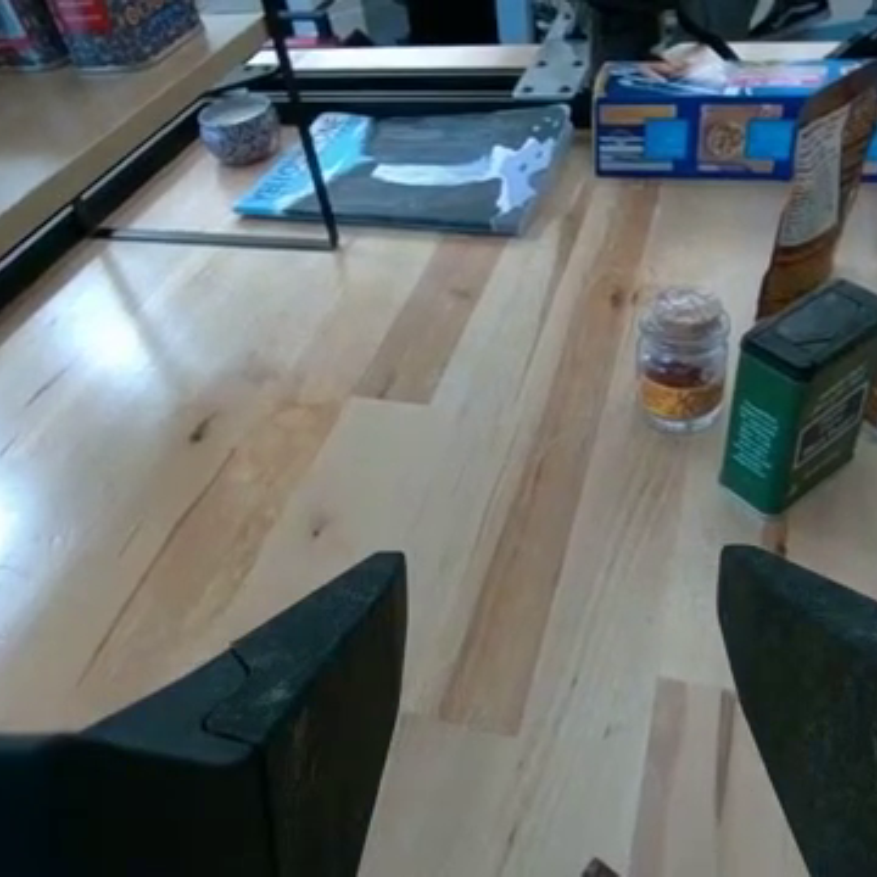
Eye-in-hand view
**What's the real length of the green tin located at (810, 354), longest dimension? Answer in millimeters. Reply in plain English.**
Physically, the green tin located at (810, 354) is about 97mm in length.

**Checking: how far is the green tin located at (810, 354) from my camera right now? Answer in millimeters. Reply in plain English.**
The distance between the lens and the green tin located at (810, 354) is 281mm.

